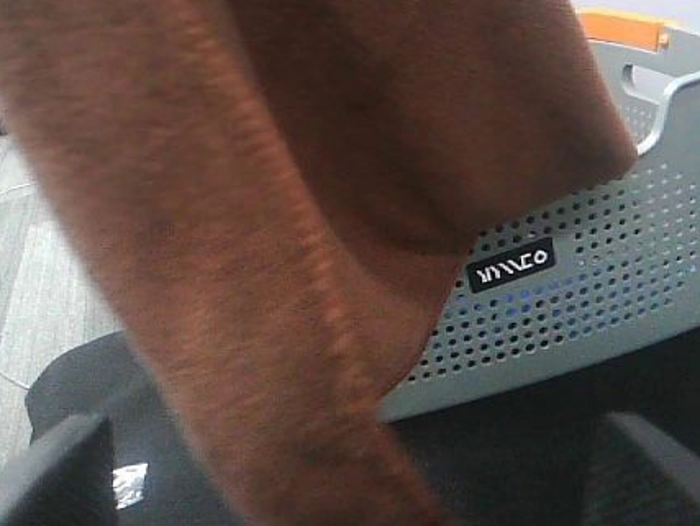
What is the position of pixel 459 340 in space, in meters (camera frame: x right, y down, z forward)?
(0.066, 0.046, 0.493)

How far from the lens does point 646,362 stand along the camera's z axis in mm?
533

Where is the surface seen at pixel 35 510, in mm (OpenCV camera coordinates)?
(-35, 27, 92)

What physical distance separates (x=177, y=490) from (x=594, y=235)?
303mm

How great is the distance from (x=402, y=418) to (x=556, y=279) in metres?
0.132

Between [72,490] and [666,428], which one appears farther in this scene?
[666,428]

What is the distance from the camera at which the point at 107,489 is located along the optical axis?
0.116m

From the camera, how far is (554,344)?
0.511 metres

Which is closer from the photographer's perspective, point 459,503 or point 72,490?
point 72,490

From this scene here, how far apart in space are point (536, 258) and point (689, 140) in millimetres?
108

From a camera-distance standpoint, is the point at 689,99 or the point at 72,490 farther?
the point at 689,99

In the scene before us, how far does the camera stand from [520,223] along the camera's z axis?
18.39 inches

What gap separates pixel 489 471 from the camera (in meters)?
0.476

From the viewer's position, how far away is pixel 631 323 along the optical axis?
52.0 centimetres

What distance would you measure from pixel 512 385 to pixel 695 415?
0.106m

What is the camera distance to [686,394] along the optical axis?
0.500 m

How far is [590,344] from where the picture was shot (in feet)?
1.703

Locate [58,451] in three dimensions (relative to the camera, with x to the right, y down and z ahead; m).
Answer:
(-0.036, 0.023, 0.102)

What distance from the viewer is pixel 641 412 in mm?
494

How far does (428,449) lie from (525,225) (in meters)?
0.150

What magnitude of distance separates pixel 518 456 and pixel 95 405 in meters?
0.325
